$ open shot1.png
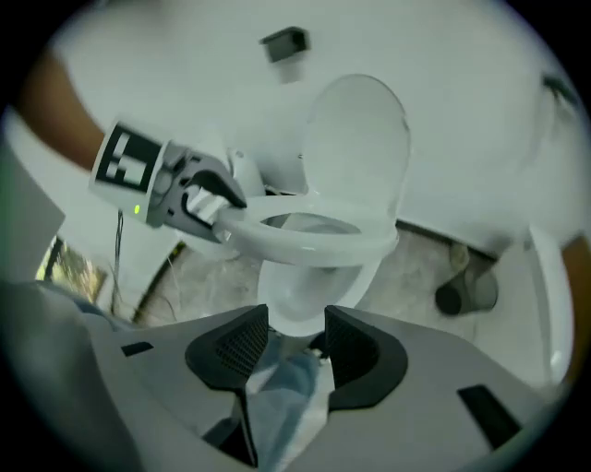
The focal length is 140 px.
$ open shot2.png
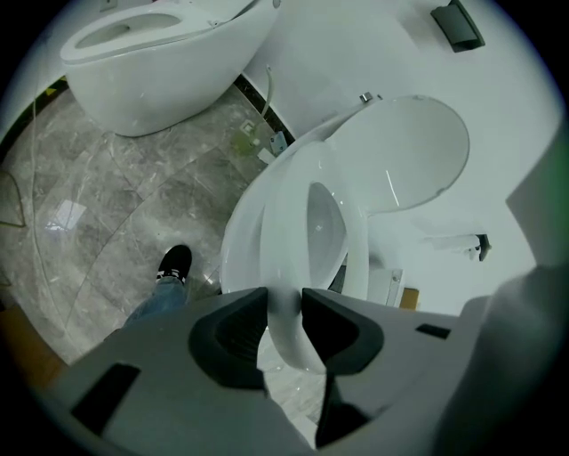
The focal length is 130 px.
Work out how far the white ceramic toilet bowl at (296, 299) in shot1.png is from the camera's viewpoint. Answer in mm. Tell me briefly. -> 410mm, roughly.
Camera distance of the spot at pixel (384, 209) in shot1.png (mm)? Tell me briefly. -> Approximately 426mm.
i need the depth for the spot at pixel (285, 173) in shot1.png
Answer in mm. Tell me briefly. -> Approximately 1020mm.
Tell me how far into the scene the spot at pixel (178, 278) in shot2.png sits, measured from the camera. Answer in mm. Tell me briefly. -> Around 396mm.
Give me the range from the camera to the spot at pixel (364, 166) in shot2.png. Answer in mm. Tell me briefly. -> 363mm.
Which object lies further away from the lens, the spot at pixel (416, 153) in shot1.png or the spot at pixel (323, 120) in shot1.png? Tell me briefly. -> the spot at pixel (416, 153) in shot1.png
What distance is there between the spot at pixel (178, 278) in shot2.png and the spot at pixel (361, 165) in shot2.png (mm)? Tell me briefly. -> Best guess: 738mm.
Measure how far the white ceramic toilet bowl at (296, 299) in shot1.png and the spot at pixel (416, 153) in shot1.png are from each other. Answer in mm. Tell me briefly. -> Roughly 796mm.
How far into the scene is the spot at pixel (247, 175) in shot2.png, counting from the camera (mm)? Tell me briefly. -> The depth is 653mm.
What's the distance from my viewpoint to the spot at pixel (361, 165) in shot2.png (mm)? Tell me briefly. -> The spot at pixel (361, 165) in shot2.png sits about 365mm away.
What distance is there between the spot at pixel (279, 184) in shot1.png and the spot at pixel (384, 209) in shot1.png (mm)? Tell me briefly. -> Estimated: 942mm.
